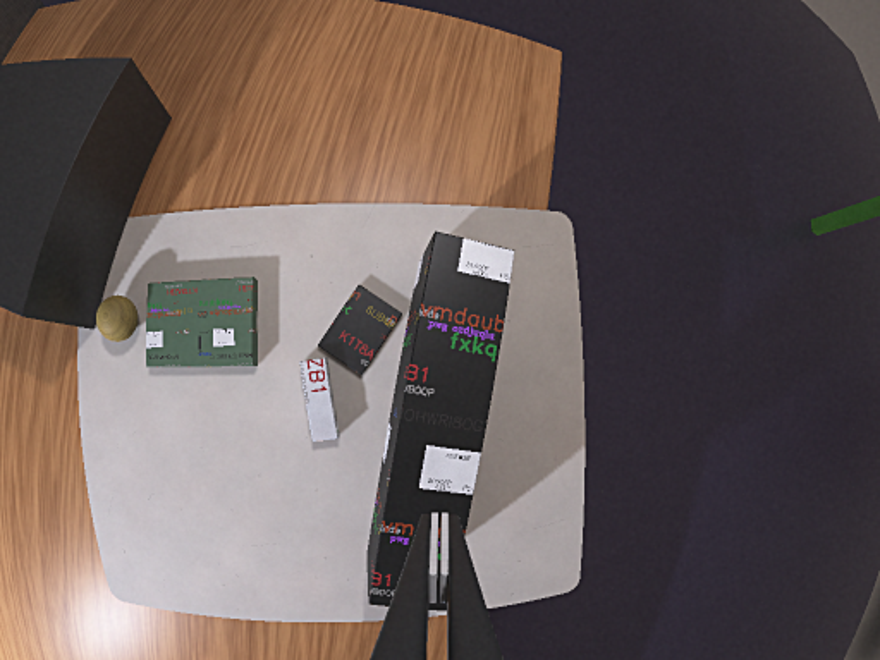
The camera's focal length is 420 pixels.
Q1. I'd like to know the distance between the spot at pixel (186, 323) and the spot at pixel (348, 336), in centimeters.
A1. approx. 12.8 centimetres

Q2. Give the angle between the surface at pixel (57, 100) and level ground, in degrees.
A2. approx. 0 degrees

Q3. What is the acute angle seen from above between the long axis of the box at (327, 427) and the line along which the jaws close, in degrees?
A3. approx. 80 degrees

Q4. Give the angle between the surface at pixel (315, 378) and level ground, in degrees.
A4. approx. 0 degrees

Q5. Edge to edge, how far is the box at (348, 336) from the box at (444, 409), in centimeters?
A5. approx. 0.5 centimetres

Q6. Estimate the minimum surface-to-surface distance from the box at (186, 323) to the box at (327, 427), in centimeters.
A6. approx. 3.6 centimetres

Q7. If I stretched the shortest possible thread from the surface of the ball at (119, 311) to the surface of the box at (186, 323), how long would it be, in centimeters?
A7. approx. 0.9 centimetres

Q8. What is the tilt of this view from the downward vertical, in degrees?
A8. approx. 11 degrees

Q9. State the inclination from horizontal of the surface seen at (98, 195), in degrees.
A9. approx. 90 degrees

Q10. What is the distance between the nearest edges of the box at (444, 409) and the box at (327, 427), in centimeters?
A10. approx. 3.5 centimetres

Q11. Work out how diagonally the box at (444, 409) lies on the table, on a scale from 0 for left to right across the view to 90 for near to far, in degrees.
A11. approx. 80 degrees

